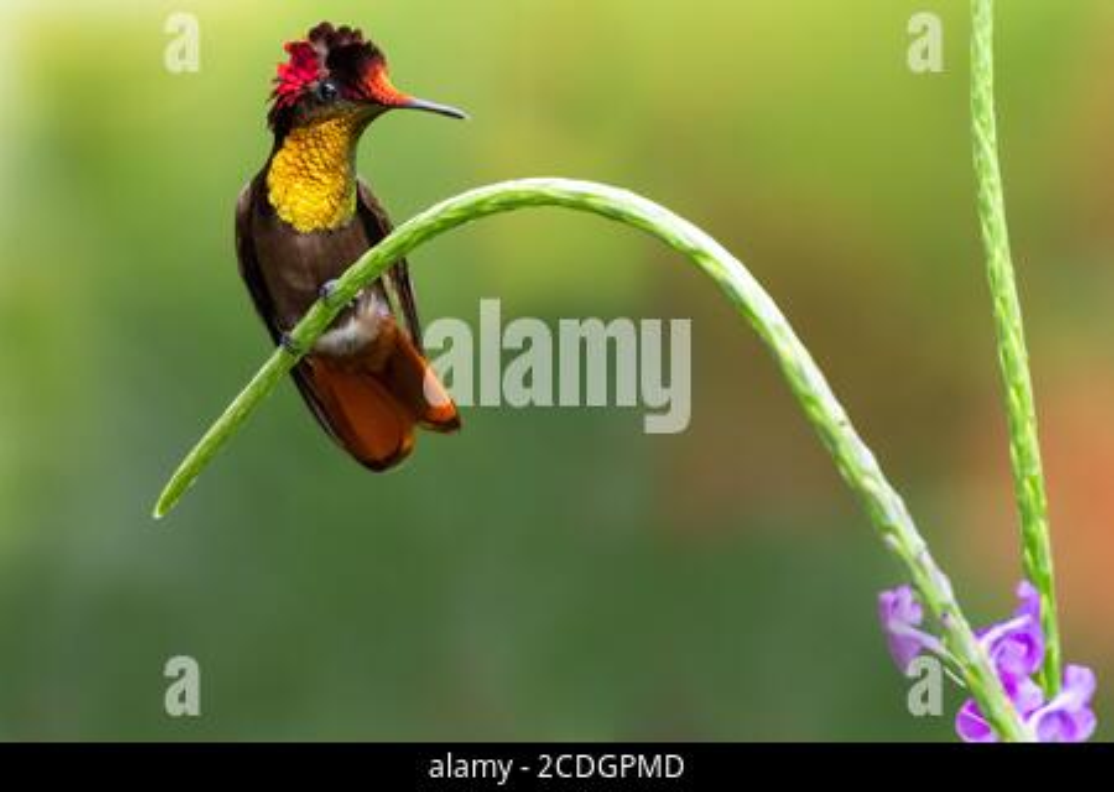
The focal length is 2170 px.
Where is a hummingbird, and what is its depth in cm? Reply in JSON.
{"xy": [330, 241], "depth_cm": 36.4}
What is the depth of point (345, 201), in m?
0.36
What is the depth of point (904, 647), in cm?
21.2
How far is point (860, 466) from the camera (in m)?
0.21
